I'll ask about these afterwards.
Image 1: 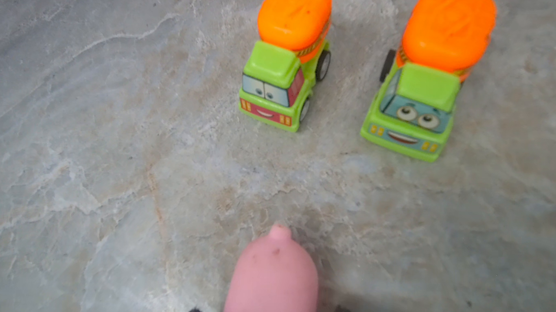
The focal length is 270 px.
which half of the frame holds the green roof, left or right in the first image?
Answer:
right
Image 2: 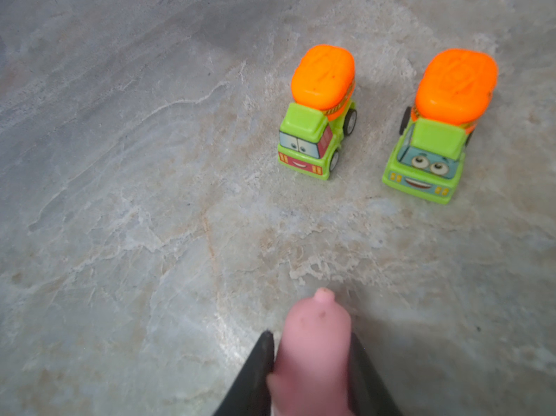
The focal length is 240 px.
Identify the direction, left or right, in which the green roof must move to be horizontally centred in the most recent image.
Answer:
left
